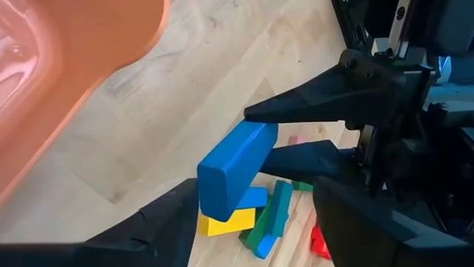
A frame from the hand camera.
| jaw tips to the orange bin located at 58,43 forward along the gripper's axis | 10 centimeters |
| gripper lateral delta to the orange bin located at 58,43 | 13 centimeters to the left |
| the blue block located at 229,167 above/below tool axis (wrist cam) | 1 centimeter up |
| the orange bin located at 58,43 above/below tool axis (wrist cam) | 6 centimeters up |
